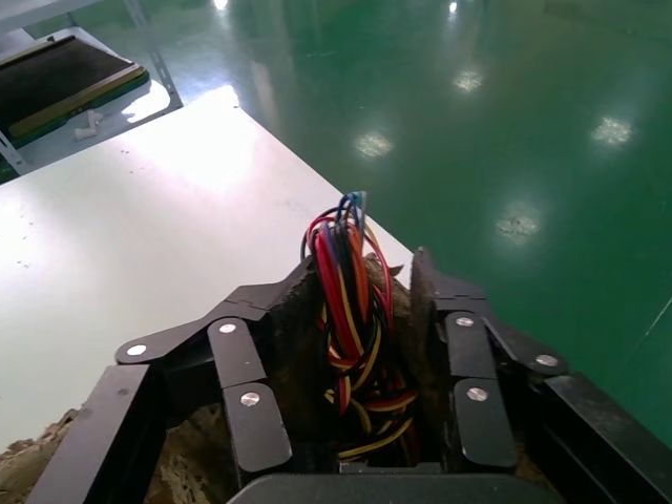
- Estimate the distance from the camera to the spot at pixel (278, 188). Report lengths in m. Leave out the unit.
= 0.67
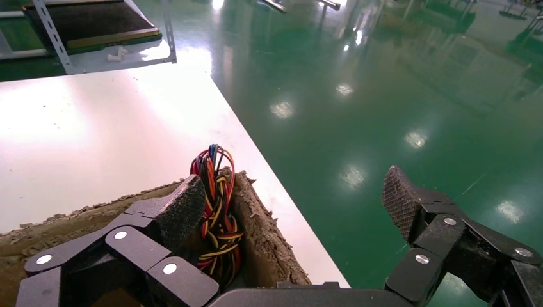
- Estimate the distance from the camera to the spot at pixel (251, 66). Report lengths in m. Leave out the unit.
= 2.32
